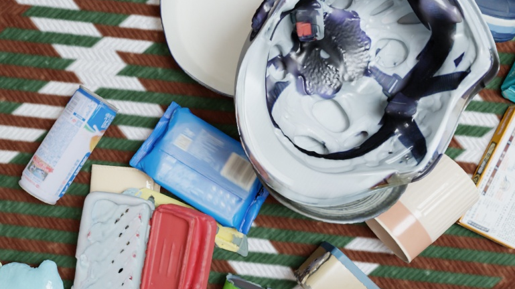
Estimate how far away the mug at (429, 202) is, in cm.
69.5
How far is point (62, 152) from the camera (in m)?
0.68
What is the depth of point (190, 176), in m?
0.68
